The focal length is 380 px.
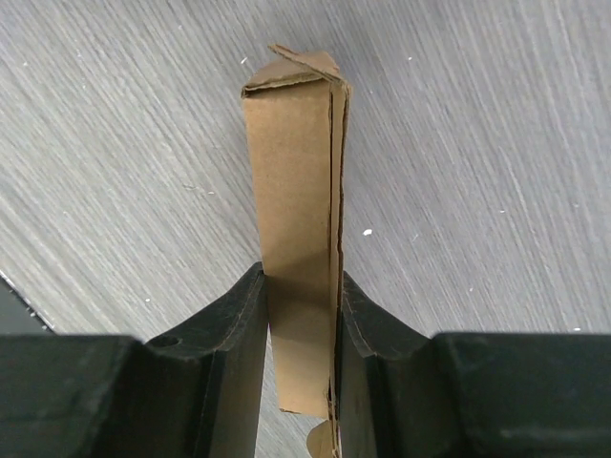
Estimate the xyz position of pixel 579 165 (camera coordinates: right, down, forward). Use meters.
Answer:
(0.162, -0.038, 0.220)

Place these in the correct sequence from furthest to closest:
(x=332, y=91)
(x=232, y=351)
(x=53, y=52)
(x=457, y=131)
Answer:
(x=457, y=131) → (x=53, y=52) → (x=332, y=91) → (x=232, y=351)

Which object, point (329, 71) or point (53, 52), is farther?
point (53, 52)

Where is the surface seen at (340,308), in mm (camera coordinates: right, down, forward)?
(9, 22, 103)

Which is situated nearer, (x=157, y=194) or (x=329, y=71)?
(x=329, y=71)

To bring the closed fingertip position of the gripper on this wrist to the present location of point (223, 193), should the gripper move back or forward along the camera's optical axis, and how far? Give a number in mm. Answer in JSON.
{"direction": "forward", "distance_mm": 54}

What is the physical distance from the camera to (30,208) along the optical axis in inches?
7.67

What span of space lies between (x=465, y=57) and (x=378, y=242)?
0.360 feet

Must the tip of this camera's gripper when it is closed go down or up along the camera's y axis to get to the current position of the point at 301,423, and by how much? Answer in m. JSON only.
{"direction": "down", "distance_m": 0.117}

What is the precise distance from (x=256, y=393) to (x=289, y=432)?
0.599ft

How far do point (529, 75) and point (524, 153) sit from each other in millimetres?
42

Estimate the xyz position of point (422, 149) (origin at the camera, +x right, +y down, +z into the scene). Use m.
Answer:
(0.064, -0.044, 0.207)

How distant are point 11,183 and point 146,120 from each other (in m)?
0.077

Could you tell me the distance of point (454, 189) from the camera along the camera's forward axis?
217 mm

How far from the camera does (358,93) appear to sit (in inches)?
7.65

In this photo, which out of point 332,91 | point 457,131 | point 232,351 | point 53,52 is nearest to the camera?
point 232,351

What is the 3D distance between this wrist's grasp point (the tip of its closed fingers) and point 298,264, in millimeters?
34

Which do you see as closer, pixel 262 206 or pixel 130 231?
pixel 262 206

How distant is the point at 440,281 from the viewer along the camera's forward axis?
0.235 metres

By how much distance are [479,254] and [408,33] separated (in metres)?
0.135

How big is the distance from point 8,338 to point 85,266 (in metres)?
0.198

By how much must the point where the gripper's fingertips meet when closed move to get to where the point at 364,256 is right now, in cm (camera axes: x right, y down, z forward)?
(3.7, -0.1, 7.4)

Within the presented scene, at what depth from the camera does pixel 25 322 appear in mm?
214

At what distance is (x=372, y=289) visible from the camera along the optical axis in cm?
23.2

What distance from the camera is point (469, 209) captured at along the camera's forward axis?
0.221 meters

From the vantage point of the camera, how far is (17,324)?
0.702 ft

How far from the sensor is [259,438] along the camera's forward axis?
0.259m
